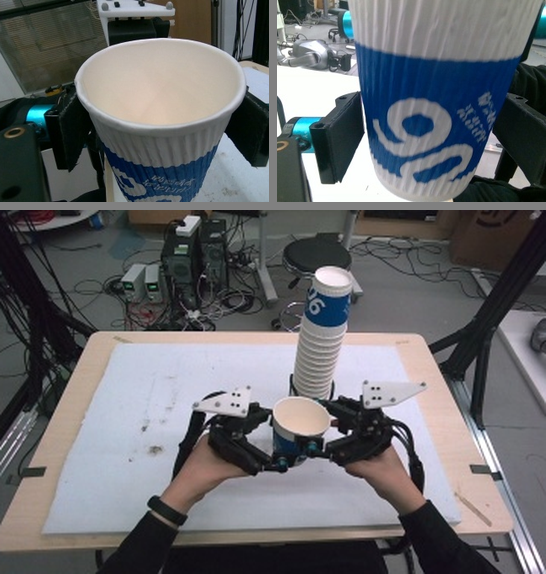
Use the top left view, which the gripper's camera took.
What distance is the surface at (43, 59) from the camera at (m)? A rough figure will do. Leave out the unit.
2.4
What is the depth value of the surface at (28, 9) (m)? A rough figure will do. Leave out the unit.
1.0
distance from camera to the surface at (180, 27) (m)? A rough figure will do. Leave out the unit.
1.8
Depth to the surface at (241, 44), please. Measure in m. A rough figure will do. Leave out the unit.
1.3
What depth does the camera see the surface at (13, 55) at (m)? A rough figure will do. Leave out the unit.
2.3
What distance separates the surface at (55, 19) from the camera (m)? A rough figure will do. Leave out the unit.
2.2
